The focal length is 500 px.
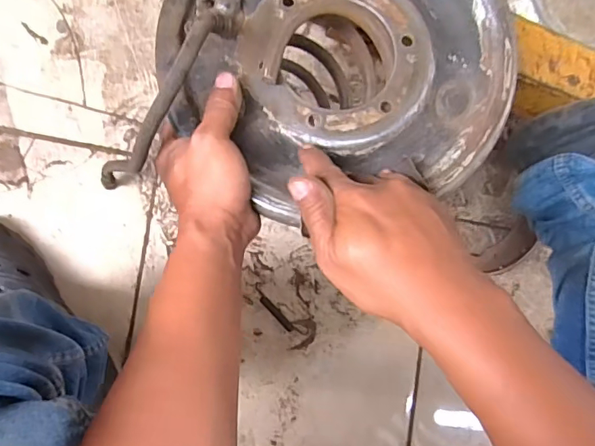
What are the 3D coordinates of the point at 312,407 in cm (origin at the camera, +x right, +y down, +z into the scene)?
(1.9, 25.5, 66.3)

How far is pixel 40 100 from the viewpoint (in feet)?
2.022

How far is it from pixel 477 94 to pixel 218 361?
293mm

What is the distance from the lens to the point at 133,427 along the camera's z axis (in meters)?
0.236

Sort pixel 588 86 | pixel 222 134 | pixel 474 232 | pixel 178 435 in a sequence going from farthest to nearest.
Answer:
pixel 474 232
pixel 588 86
pixel 222 134
pixel 178 435

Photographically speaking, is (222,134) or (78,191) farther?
(78,191)

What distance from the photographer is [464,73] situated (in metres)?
0.417

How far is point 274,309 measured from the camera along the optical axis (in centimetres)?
66.3

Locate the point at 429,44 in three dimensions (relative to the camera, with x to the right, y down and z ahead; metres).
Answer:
(0.101, -0.138, 0.414)

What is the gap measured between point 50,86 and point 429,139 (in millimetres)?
479

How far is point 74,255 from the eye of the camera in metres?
0.609

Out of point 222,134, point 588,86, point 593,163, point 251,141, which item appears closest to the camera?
point 222,134

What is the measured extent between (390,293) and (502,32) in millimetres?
247

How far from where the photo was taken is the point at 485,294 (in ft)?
0.860

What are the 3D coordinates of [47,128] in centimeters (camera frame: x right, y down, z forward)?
(-31.7, -11.7, 61.7)

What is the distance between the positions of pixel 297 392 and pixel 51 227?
0.386m

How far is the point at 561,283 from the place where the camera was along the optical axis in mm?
557

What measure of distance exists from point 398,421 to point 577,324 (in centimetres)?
29.4

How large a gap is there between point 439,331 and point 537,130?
1.333 feet

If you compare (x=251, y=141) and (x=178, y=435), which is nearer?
(x=178, y=435)

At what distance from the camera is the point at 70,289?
607 millimetres

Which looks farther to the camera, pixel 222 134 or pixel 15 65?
pixel 15 65

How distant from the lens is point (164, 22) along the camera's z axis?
38.5 centimetres
